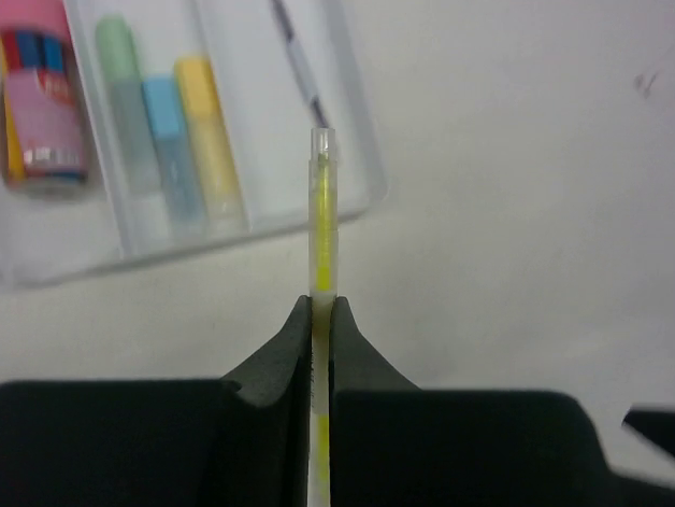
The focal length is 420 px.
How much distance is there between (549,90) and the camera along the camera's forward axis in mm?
356

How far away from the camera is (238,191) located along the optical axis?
289 millimetres

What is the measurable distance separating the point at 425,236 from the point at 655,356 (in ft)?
0.80

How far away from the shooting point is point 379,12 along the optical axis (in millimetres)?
323

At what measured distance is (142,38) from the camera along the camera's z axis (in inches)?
11.05

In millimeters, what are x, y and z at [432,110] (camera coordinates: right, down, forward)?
(75, -113, 329)

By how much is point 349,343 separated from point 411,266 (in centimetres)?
22.4

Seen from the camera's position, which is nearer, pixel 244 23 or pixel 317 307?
pixel 317 307

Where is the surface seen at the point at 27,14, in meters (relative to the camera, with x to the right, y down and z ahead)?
(-0.171, -0.132, 0.234)

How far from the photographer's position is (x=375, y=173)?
0.31 meters

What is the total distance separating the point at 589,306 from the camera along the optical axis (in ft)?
1.15

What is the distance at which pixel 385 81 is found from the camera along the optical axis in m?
0.32

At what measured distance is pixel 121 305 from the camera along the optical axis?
26.9 cm

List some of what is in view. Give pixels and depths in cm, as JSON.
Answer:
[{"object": "tray", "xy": [268, 125], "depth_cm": 29.6}, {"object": "thin yellow pen", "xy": [324, 234], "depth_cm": 13.1}, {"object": "glue stick", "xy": [42, 115], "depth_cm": 22.9}]

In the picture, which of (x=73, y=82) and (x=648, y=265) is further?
(x=648, y=265)

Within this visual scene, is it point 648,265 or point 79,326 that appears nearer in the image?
point 79,326

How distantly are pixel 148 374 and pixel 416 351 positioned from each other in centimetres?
18.6

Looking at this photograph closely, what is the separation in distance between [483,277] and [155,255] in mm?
241
